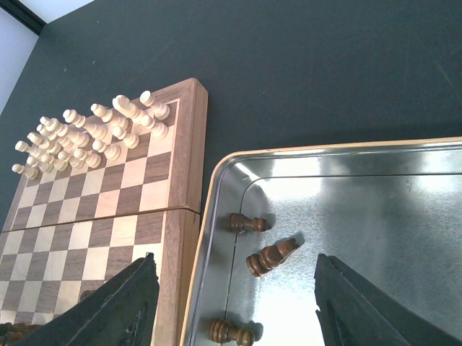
Q: How long would the dark pawn at pixel (262, 262) be if I held it up to a ruler? Report lengths in centimetres.
A: 3.7
Q: For a two-finger grasp, how wide is the dark pawn at pixel (262, 262)? Report lengths in centimetres.
A: 1.4
Q: Quick check: how far is the board at pixel (156, 176) from the checked wooden chessboard at pixel (79, 223)? Report lengths in centimetres.
A: 10.5
Q: I need to know which is nearer the camera, the board at pixel (156, 176) or the metal tin.
A: metal tin
